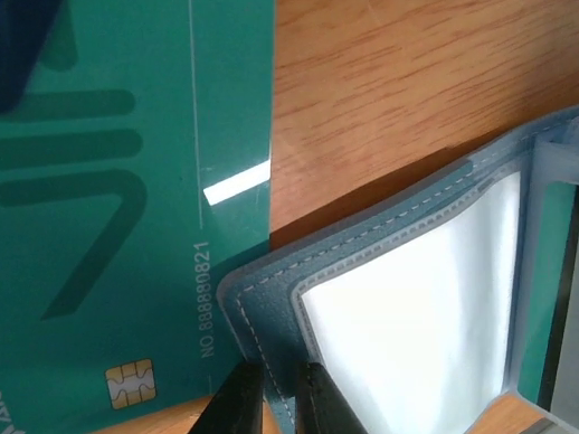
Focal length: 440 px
If the robot picked up the card holder @ [405, 296], it would carry it to the teal card @ [92, 211] by moving it to the left in the frame.
Camera depth of the card holder @ [405, 296] relative to the teal card @ [92, 211]: farther.
Sliding the teal card @ [92, 211] over to the card holder @ [405, 296] would move it in the image in this vertical direction: down.
